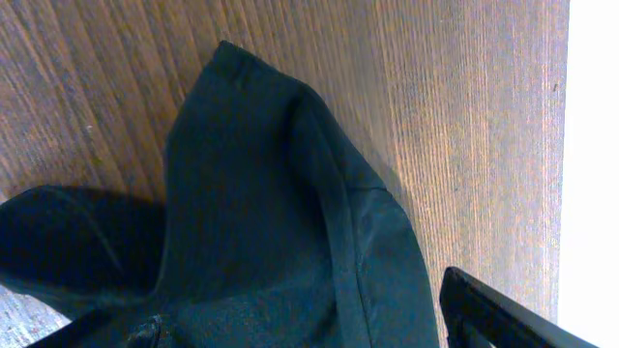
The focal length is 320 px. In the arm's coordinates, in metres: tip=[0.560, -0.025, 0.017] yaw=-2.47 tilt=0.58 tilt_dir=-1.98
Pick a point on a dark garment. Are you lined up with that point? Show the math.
Dark garment: pixel (278, 262)
Spot straight below the gripper: (278, 258)
Gap right in the picture ≈ 0.000 m
Gap up in the picture ≈ -0.001 m
Picture right, in the arm's axes = (cos(yaw), sin(yaw)) = (cos(-2.47), sin(-2.47)) = (-0.783, -0.622)
Picture up, in the arm's axes = (-sin(yaw), cos(yaw)) = (0.622, -0.783)
Move = gap right · picture right + gap up · picture up = 0.000 · (-0.783, -0.622) + (-0.001) · (0.622, -0.783) = (-0.001, 0.001) m
Target = tip + move = (0.560, -0.025) + (-0.001, 0.001) = (0.559, -0.024) m
Distance to move = √((-0.001)² + 0.001²) = 0.001 m
Lined up (within 0.02 m)? 0.001 < 0.02, so yes
